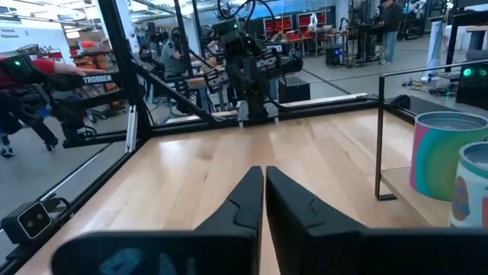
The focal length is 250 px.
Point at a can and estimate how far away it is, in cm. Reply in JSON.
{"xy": [447, 130], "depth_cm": 24.8}
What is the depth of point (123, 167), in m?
0.608
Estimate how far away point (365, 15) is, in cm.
480.4
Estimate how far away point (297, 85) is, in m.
2.553
